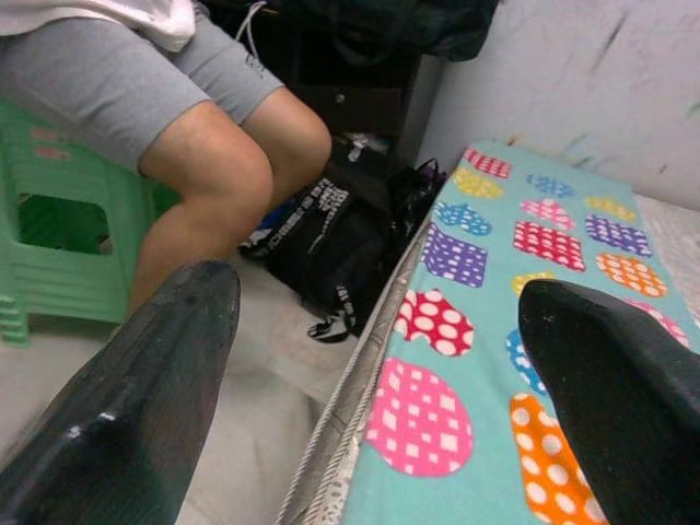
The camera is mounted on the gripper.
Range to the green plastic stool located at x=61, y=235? 941 mm
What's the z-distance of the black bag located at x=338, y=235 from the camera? 1144 mm
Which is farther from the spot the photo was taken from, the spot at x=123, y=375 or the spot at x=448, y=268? the spot at x=448, y=268
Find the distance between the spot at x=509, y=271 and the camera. 752 mm
